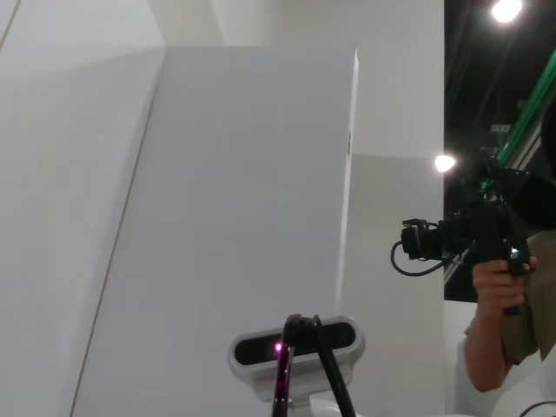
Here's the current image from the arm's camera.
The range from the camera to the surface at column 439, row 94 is 80.5 in.
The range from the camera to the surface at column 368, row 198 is 73.3 in.
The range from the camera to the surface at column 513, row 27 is 136.6 in.
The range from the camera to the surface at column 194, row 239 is 31.7 in.
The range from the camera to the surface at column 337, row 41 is 88.2 in.
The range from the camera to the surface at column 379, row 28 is 88.5 in.
